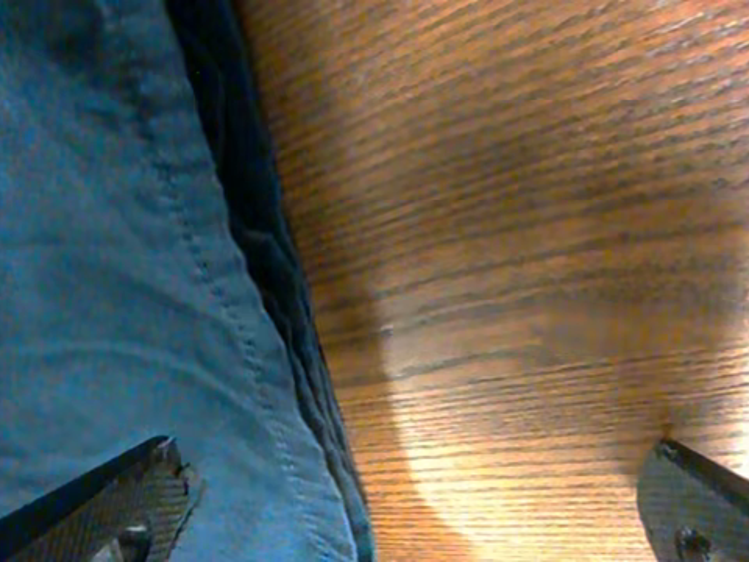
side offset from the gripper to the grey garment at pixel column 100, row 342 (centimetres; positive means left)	+9.1
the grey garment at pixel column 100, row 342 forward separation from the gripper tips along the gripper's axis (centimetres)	5.2
